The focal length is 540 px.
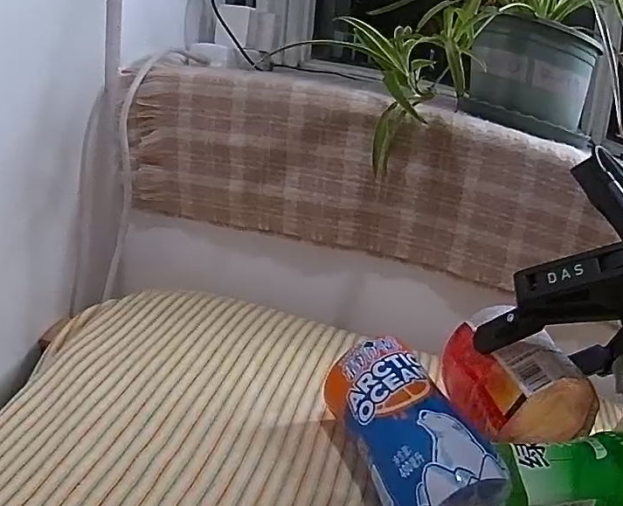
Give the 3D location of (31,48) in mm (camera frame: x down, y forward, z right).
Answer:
(-158, 332, -188)

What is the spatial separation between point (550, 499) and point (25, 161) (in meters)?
0.402

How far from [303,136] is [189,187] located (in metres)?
0.113

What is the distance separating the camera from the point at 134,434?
293 mm

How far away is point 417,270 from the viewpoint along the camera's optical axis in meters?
0.466

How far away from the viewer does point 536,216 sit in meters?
0.429

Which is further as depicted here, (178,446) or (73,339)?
(73,339)

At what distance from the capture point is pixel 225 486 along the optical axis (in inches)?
10.57

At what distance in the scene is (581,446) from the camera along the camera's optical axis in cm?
26.7

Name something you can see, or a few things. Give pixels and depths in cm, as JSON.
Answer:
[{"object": "green cup", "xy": [575, 488], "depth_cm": 24.3}, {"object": "plaid-covered ledge", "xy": [348, 178], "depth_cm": 44.6}, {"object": "blue Arctic Ocean cup", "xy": [413, 445], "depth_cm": 25.1}, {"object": "potted plant", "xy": [522, 56], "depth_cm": 48.2}]

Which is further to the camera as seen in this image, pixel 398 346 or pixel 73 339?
pixel 73 339

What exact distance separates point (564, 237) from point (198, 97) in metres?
0.328

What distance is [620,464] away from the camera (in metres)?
0.257

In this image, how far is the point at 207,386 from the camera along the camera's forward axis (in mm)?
353

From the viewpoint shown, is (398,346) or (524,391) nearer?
(524,391)

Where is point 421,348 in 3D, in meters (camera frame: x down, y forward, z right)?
(0.083, 0.485, 0.103)

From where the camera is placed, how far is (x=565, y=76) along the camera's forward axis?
479 mm

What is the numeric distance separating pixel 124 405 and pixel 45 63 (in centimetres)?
26.1
